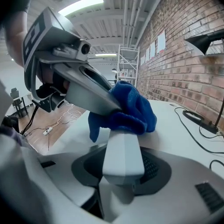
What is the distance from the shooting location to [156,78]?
71.0 cm

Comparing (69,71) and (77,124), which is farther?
(77,124)

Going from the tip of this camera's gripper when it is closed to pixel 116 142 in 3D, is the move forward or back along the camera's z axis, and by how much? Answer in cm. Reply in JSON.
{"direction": "back", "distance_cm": 4.5}

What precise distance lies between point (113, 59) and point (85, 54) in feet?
15.456

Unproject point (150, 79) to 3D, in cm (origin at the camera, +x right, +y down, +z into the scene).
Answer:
(63.2, -54.9, 92.5)

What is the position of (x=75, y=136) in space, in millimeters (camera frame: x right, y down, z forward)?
(-83, 54, 138)

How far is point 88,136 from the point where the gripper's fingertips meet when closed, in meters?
0.070

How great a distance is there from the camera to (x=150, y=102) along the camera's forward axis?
38.9 cm

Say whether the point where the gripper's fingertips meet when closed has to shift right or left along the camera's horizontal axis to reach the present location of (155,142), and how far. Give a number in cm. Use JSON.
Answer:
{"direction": "right", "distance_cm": 8.4}

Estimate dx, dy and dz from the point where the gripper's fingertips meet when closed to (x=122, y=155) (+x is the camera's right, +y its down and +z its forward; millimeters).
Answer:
(-2, -15, -58)

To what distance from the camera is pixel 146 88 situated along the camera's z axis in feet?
3.630

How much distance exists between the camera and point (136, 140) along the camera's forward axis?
0.208 ft

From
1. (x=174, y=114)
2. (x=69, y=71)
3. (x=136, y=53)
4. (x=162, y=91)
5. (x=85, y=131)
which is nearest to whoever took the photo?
(x=69, y=71)

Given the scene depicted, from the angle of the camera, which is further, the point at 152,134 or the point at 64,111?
the point at 64,111

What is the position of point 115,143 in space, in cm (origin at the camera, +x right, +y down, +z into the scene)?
(0.3, 3.1, 6.2)

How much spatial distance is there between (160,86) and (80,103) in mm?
885

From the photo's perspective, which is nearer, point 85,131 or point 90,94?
point 90,94

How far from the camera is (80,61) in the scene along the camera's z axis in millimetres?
104

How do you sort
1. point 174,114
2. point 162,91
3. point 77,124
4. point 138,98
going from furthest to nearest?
point 162,91 → point 174,114 → point 77,124 → point 138,98

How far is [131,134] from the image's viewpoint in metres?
0.076

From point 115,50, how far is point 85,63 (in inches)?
177.92

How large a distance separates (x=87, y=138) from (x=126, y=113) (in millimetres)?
99

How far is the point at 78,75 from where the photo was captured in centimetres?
7.8

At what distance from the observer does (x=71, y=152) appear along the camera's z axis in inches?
4.00

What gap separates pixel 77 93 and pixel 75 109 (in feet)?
7.419

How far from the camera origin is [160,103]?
1.205 feet

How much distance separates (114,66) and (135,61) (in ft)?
7.547
